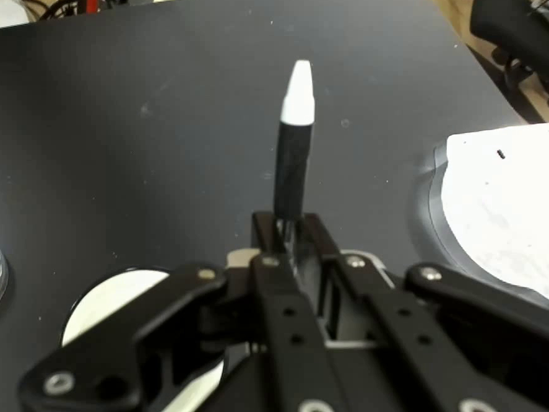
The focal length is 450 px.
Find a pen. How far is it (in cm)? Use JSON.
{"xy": [296, 119], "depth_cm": 14.5}
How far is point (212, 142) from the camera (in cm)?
42.3
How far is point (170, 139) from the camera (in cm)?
41.4
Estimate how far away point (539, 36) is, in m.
1.173
